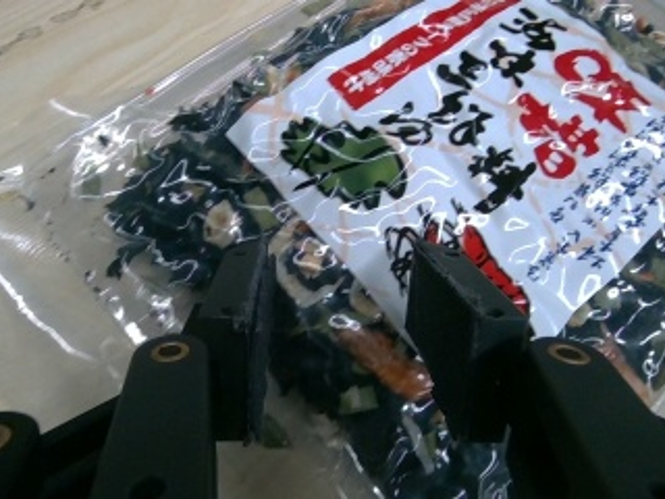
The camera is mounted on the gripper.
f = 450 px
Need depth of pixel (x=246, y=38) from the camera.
Roughly 15.8 cm
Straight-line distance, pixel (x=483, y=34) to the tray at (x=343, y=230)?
Not in frame
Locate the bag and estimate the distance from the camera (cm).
(x=485, y=134), 13.5 cm
